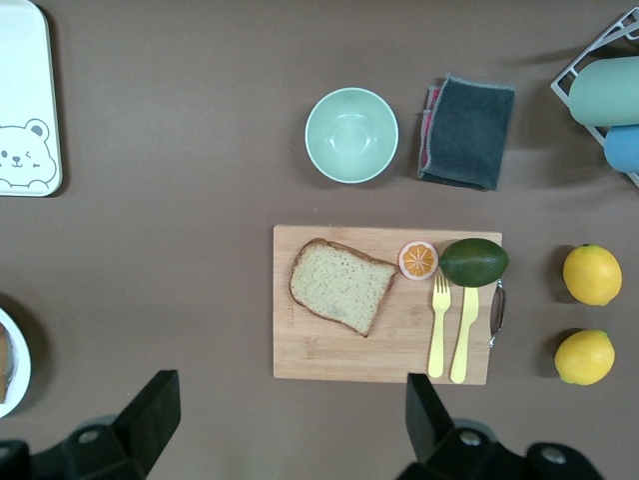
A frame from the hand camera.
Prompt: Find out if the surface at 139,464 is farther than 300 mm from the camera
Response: no

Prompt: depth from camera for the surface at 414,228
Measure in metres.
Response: 0.568 m

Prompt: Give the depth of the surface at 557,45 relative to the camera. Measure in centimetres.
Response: 52.1 cm

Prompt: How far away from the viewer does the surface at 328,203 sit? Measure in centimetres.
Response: 56.8 cm

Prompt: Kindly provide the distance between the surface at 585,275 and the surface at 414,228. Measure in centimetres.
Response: 23.8 cm

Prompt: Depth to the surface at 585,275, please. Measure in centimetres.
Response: 52.4 cm

